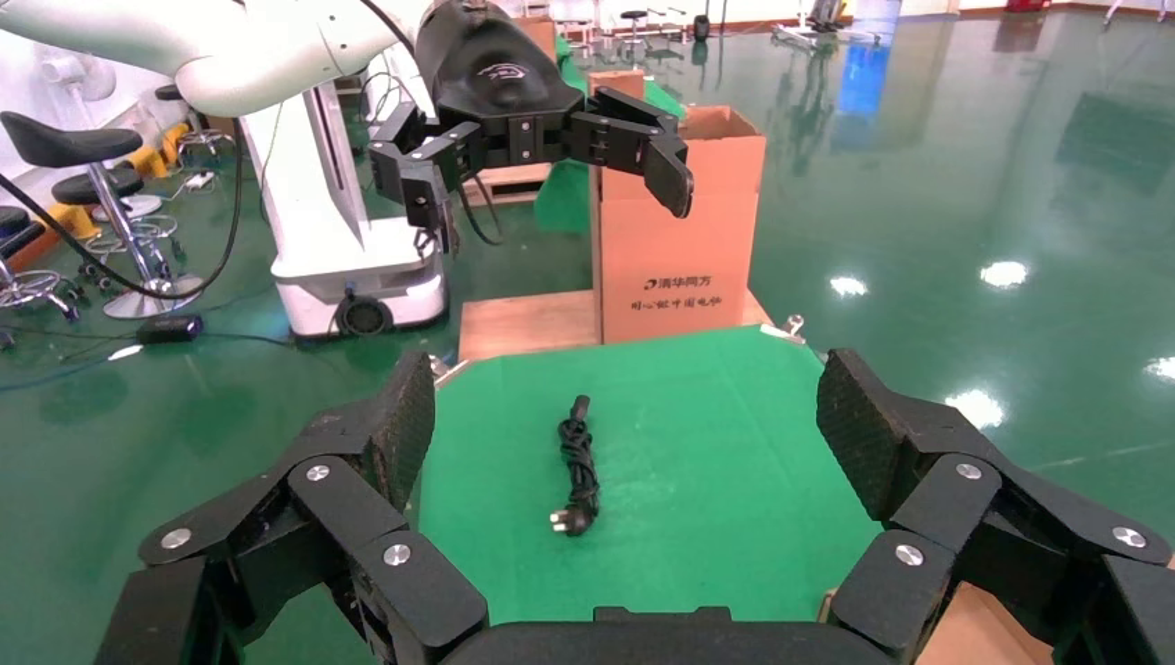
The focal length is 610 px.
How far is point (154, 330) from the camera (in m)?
1.12
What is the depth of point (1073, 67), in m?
2.64
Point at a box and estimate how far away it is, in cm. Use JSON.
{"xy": [671, 262], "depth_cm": 86.7}
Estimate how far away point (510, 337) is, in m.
1.02
